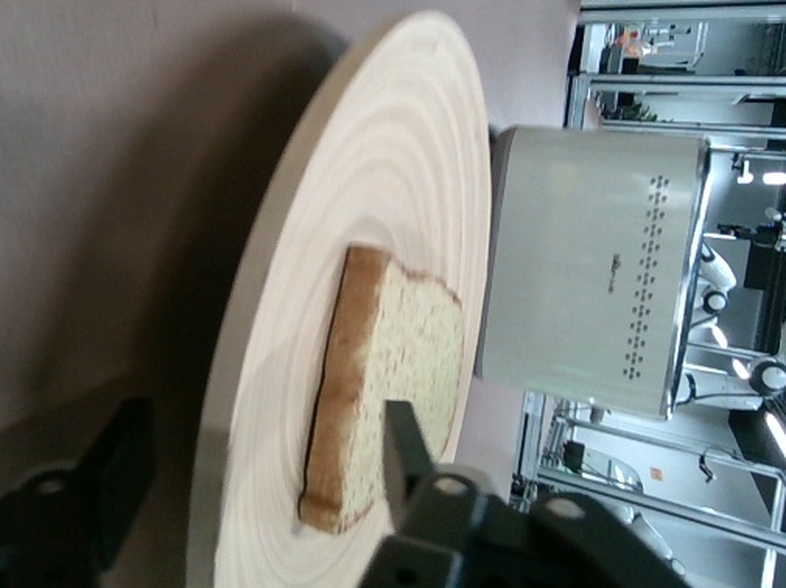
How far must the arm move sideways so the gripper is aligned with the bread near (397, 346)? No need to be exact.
Around 5 centimetres right.
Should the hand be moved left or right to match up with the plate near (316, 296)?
My answer: right.
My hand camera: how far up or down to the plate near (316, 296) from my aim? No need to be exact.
3 centimetres up in the tool frame.
